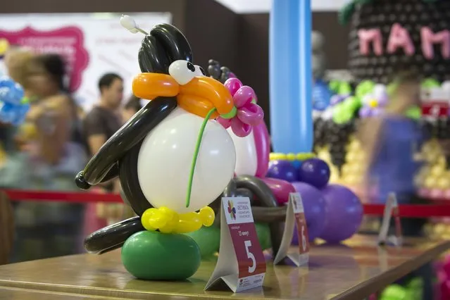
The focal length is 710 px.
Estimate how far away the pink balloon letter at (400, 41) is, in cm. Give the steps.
Opposite edges: (395, 23), (394, 51)
True size ≈ 23.0 cm
Size in the image = sqrt((395 - 394)^2 + (51 - 23)^2) = 28 px
Distance = focal length * true size / size in the image = 710 * 23.0 / 28 = 583.2 cm
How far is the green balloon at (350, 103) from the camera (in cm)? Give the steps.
Opposite edges: (342, 102), (360, 102)
True size ≈ 14.4 cm
Size in the image = 360 - 342 = 18 px
Distance = focal length * true size / size in the image = 710 * 14.4 / 18 = 568.0 cm
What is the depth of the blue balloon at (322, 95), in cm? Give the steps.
Opposite edges: (320, 80), (320, 110)
True size ≈ 26.2 cm
Size in the image = 110 - 80 = 30 px
Distance = focal length * true size / size in the image = 710 * 26.2 / 30 = 620.1 cm
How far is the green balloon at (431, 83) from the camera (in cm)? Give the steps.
Opposite edges: (420, 83), (440, 83)
True size ≈ 15.6 cm
Size in the image = 440 - 420 = 20 px
Distance = focal length * true size / size in the image = 710 * 15.6 / 20 = 553.8 cm
